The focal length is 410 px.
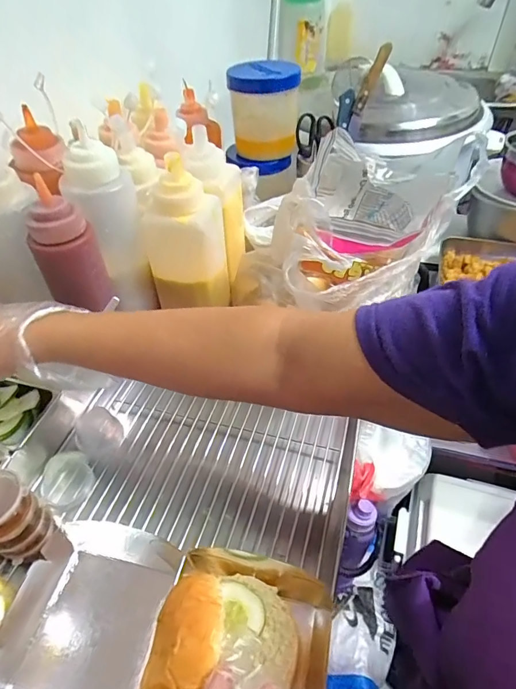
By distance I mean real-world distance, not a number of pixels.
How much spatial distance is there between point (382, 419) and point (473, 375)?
10.1 cm

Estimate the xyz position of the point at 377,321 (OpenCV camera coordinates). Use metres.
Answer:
(0.078, -0.015, 0.269)

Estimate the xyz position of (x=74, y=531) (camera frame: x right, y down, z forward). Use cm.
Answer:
(-16.2, 16.4, 36.5)

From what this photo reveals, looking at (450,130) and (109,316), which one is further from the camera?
(450,130)

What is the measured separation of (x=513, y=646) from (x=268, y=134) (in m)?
0.717

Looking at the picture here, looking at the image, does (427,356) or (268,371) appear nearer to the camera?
(427,356)

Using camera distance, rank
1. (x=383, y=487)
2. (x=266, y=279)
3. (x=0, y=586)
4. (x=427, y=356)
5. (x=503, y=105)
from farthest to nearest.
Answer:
1. (x=503, y=105)
2. (x=383, y=487)
3. (x=266, y=279)
4. (x=0, y=586)
5. (x=427, y=356)

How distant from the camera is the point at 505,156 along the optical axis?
0.848m

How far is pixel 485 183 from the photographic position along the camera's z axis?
3.128 ft

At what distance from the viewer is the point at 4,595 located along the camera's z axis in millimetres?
316

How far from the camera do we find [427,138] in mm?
721

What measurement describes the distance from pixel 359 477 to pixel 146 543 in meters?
0.556

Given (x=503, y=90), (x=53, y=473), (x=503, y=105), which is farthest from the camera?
(x=503, y=90)

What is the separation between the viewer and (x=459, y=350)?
0.230 metres

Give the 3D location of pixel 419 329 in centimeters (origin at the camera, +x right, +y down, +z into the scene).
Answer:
(9.6, -0.9, 24.7)

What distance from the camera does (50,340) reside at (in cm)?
33.3

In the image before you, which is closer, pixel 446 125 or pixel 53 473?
pixel 53 473

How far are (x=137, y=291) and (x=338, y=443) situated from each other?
30.5cm

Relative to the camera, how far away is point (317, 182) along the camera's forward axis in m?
0.415

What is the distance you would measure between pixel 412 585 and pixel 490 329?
33.1cm

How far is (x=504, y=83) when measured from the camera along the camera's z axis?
1.498m

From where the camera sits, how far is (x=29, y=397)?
41.7 cm

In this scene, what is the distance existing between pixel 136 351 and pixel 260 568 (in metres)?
0.205
